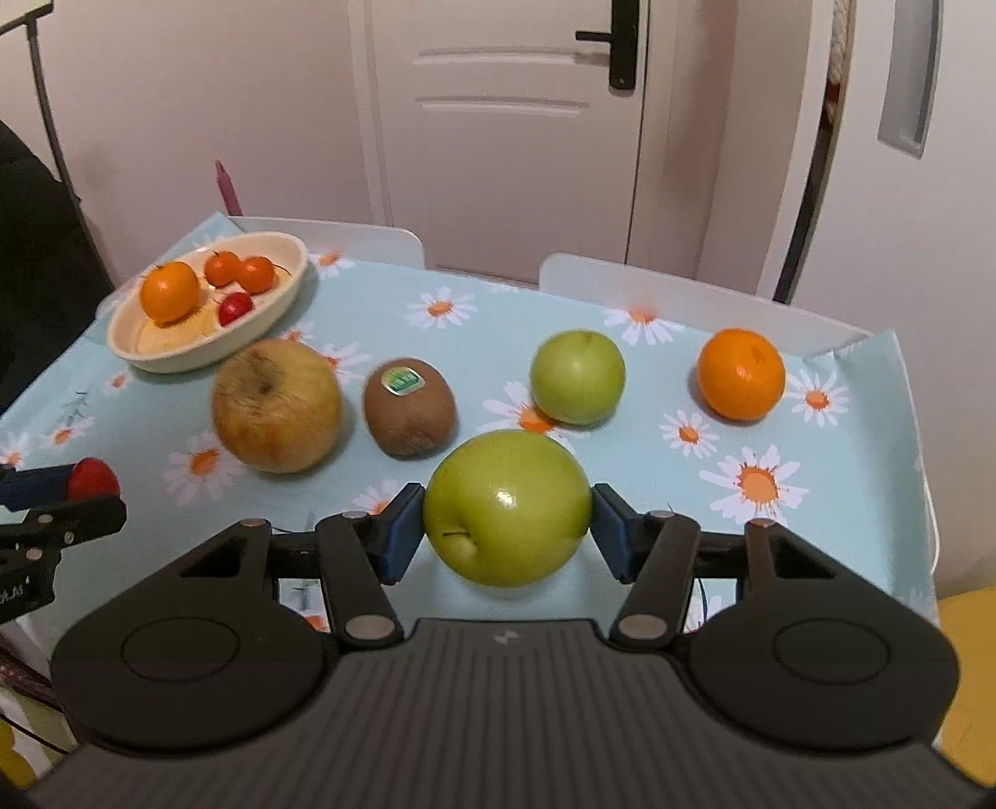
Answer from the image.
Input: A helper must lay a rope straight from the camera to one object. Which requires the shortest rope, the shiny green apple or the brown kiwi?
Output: the shiny green apple
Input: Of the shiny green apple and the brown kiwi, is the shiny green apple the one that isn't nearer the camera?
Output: no
